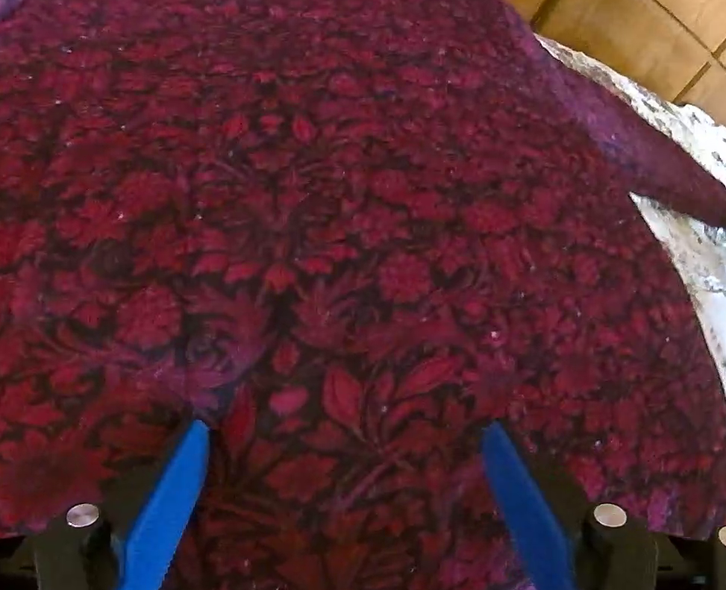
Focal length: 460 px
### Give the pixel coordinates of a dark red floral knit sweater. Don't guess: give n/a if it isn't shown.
(275, 257)

